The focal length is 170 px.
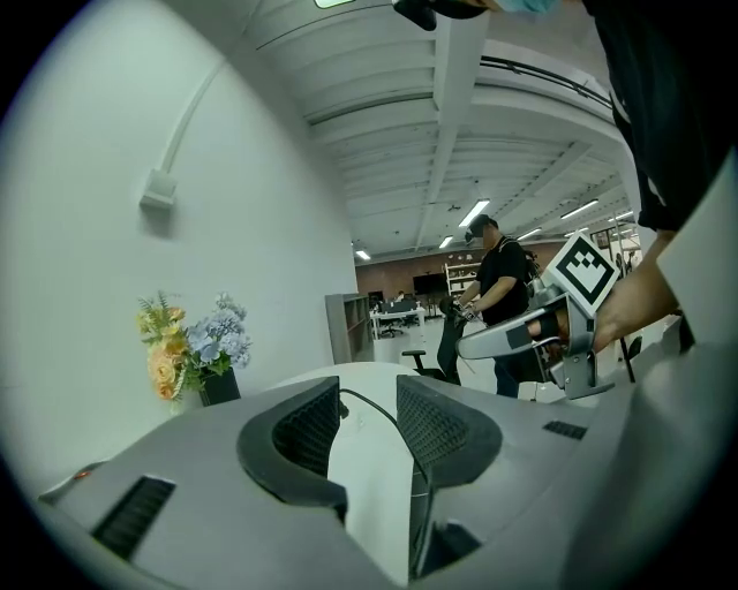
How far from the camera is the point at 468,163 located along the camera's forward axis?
1996 mm

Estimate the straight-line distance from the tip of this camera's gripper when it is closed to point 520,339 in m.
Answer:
0.141

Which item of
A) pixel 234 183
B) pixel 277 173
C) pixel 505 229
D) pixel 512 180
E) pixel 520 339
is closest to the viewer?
pixel 520 339

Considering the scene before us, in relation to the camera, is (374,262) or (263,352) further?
(374,262)

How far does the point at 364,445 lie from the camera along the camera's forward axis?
0.258 metres

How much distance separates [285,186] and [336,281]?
2.933ft

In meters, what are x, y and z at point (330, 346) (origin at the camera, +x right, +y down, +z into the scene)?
(-0.294, 0.396, 1.262)

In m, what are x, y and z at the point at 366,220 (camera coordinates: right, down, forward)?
(-0.072, -1.599, 3.602)

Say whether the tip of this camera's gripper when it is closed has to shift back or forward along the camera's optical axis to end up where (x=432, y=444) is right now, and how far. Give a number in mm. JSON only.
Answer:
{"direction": "back", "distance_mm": 40}

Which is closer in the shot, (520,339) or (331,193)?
(520,339)

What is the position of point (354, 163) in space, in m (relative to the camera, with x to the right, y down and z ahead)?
(-0.191, -1.696, 1.927)

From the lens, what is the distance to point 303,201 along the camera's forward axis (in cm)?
108.6

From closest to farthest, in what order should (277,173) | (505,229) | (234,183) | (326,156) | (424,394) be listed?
(424,394)
(234,183)
(277,173)
(326,156)
(505,229)

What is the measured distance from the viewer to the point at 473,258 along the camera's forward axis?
13.778 feet

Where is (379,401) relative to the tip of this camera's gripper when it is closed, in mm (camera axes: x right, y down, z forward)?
(18, 216, 282)

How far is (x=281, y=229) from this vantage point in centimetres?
83.0

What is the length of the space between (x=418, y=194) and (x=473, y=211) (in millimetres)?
1202

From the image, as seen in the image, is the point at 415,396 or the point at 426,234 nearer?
the point at 415,396

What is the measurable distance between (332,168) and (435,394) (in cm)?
232.9

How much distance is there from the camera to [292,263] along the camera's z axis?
0.907m

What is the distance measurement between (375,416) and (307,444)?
331 mm

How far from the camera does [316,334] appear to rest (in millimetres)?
1079

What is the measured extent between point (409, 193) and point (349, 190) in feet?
3.492

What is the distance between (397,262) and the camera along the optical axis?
4536mm

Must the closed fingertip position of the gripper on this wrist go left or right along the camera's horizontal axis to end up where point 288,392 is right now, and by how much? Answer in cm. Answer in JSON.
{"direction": "left", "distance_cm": 5.2}

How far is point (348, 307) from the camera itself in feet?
4.681

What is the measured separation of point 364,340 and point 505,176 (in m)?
3.562
